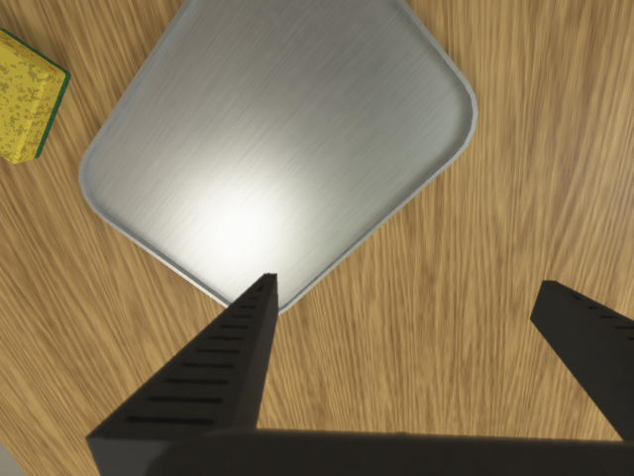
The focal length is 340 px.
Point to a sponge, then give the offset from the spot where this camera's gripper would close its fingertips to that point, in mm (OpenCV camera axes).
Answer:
(27, 98), offset (-253, -127, 146)

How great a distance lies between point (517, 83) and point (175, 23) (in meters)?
0.276

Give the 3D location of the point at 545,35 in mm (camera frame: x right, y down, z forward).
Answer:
(180, -160, 269)

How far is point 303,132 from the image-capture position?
0.975 ft

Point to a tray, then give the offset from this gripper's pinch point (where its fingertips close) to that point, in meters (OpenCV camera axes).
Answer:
(275, 138), offset (-0.066, -0.107, 0.183)

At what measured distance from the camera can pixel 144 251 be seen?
350 mm

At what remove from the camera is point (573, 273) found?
0.358 m

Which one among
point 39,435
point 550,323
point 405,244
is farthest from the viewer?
point 39,435

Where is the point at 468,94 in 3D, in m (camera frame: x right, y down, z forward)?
(0.124, -0.117, 0.280)

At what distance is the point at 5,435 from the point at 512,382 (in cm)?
67.8

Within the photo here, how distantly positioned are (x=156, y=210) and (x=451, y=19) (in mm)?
302

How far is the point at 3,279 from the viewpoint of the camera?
1.194 ft

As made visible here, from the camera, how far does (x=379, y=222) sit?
324 millimetres

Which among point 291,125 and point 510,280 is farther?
point 510,280

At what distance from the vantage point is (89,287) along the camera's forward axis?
368 millimetres

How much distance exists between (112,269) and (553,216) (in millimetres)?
449

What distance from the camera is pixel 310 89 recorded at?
283 millimetres

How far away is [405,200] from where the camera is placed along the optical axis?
31.5 centimetres

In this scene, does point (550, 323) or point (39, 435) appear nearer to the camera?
point (550, 323)
